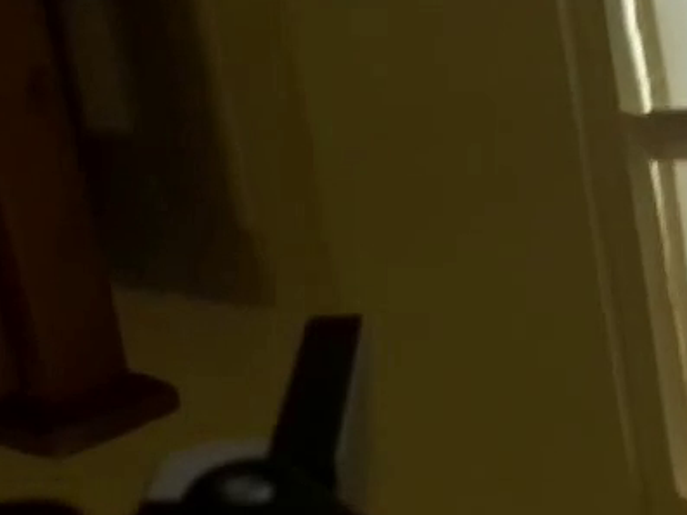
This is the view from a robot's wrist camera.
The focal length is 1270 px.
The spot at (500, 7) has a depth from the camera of 17.4 inches.
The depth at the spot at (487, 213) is 18.7 inches.
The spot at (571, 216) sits 17.5 inches from the camera.
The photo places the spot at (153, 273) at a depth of 27.7 inches.
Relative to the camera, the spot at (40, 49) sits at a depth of 21.7 inches.
